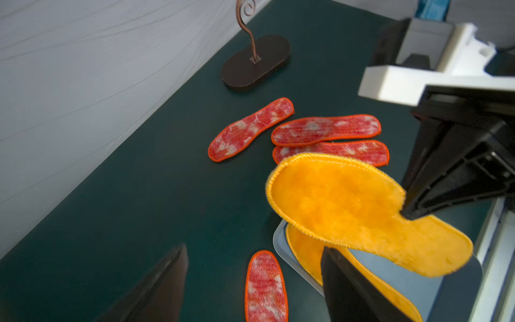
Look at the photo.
To sit in the horizontal centre of the image, should the crosswise yellow insole near (340, 200) move right or left?
=> Left.
Which vertical direction in the frame gets the red insole near (240, 133) over to the crosswise yellow insole near (340, 200)?
=> Down.
Can you tell whether the crosswise yellow insole near (340, 200) is farther from the camera or closer to it than the red insole near (240, 133)?
=> Closer.
